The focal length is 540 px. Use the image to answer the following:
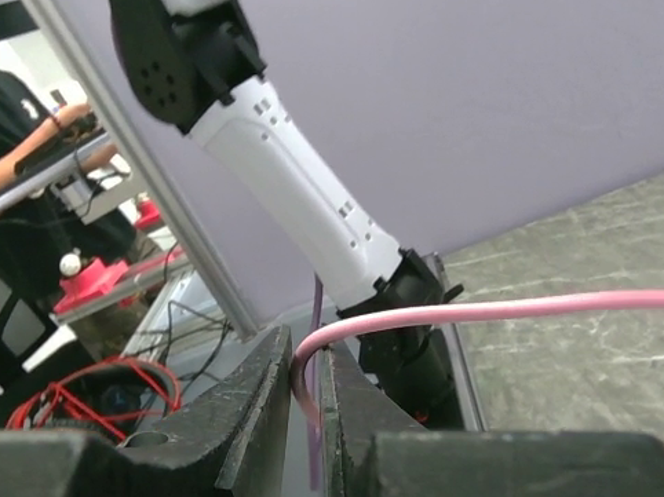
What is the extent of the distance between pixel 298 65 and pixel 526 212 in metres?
0.367

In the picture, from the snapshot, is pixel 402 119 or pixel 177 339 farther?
pixel 177 339

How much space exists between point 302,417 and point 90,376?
28.7 cm

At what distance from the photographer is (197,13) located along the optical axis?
396mm

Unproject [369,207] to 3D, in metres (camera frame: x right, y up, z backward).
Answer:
(0.053, 0.057, -0.765)

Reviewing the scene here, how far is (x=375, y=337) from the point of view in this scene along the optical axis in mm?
457

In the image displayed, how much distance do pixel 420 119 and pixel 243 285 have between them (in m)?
0.353

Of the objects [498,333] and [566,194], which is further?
[566,194]

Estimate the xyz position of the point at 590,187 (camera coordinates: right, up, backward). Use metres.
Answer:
(0.348, 0.081, -0.738)

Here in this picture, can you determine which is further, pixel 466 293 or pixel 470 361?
pixel 466 293

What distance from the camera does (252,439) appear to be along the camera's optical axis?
89 mm

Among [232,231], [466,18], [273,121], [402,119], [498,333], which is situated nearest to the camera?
[273,121]

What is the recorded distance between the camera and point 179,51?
383 millimetres

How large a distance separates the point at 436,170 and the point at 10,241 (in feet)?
4.464

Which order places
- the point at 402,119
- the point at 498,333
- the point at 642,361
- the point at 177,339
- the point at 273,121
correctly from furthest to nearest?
the point at 177,339, the point at 402,119, the point at 498,333, the point at 642,361, the point at 273,121

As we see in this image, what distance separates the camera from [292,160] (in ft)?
1.391

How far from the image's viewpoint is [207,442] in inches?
2.89

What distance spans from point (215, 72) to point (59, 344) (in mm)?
2019

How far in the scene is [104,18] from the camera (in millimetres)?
664

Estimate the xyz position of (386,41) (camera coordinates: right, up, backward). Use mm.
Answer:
(66, 252, -673)

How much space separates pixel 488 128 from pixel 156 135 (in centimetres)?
43.7

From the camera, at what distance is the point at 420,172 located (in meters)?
0.741

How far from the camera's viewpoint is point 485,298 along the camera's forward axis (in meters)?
0.645
